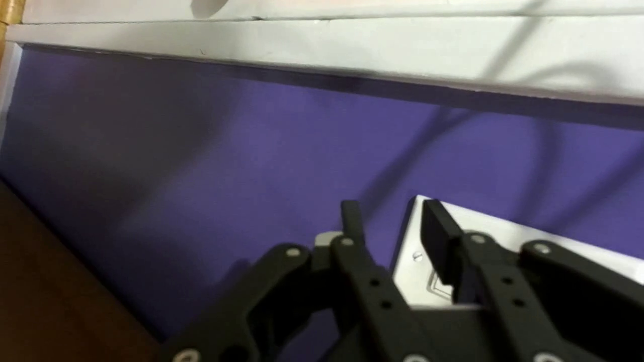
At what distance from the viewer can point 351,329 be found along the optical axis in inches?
3.58

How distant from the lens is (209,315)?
0.09 metres

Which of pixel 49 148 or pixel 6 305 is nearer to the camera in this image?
pixel 6 305

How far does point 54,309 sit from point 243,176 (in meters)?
0.26

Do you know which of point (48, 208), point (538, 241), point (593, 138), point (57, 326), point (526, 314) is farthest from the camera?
point (48, 208)

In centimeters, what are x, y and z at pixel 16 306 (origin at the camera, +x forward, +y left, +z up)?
(38.6, 32.0, -12.9)

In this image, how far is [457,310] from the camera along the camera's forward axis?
0.314 ft

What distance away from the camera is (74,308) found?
0.41 m

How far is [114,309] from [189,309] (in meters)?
0.11

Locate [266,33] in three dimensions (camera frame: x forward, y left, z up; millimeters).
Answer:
(339, 52, 137)

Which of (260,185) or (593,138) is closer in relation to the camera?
(593,138)

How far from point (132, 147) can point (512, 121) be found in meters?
0.45

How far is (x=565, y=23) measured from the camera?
20.2 cm

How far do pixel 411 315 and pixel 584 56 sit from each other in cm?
18.7

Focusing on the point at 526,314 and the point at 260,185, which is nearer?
the point at 526,314

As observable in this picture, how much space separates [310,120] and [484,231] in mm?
162

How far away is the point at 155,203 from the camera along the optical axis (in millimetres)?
441

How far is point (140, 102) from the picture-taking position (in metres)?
0.49

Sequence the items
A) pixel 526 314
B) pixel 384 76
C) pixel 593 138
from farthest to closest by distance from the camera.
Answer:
pixel 384 76
pixel 593 138
pixel 526 314

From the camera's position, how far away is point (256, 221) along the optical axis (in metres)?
0.34

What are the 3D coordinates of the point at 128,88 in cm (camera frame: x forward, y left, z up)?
(51.2, 27.1, 13.2)

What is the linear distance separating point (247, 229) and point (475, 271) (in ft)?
0.88

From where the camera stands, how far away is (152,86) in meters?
0.47
